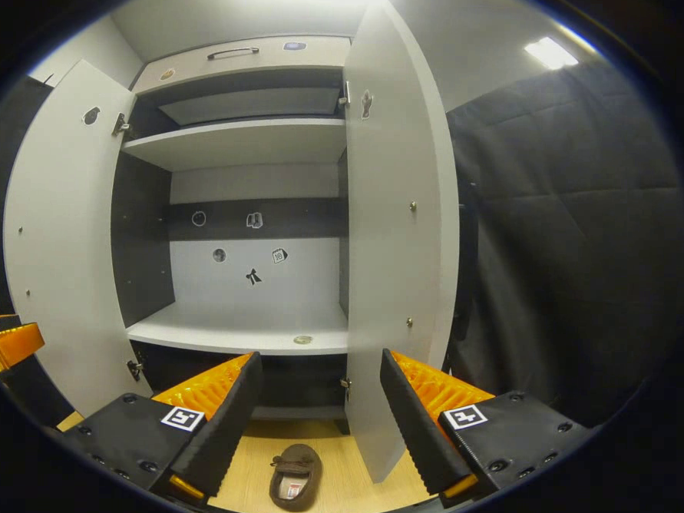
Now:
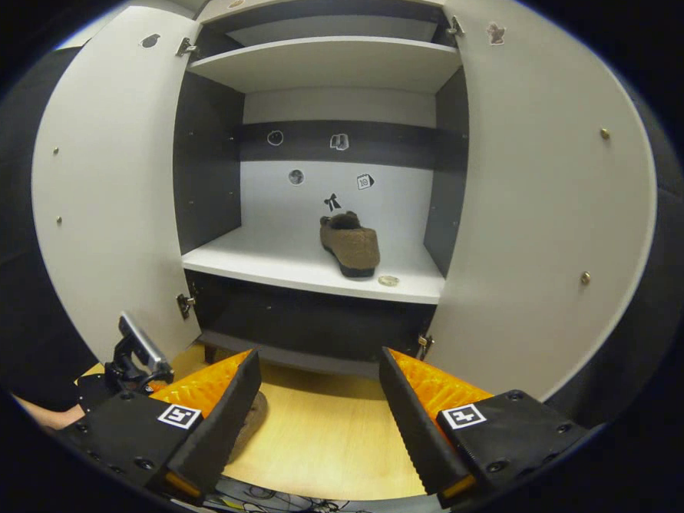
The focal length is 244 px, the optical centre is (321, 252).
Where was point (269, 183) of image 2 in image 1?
[196, 262]
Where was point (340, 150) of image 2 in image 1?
[256, 228]
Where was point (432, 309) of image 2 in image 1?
[344, 358]
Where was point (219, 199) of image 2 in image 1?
[153, 275]
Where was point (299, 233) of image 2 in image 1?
[225, 305]
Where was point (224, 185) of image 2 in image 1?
[156, 265]
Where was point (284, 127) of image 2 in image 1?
[206, 207]
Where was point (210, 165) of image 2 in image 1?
[143, 246]
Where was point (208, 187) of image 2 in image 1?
[143, 265]
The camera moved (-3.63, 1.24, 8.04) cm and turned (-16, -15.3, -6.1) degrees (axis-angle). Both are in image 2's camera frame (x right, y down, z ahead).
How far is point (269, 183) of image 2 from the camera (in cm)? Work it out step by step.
Match in image 1: (196, 262)
Lens distortion: too large to triangulate
Depth by eye ≈ 61.1 cm
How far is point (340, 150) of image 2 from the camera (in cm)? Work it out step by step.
Match in image 1: (256, 228)
Lens distortion: too large to triangulate
Depth by eye ≈ 54.8 cm
